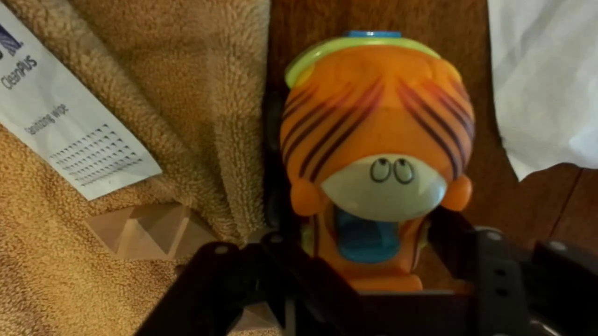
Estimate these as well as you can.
### Calculate the distance from the tissue @ (x=547, y=80) to the car @ (x=376, y=136). Round it.
12 cm.

### If I drew a straight line from the point at (x=319, y=148) to the towel @ (x=233, y=70), how long would it be? Round it.
4 cm.

### If I drew a straight line from the point at (x=540, y=24) to the point at (x=254, y=122), how long would it be? Round it.
14 cm.

### Of the car @ (x=376, y=136) and the tissue @ (x=547, y=80), which one is farther from the camera?
The tissue.

### am i right that the point at (x=319, y=148) is further from camera than the point at (x=254, y=122)
Return a boolean.
False

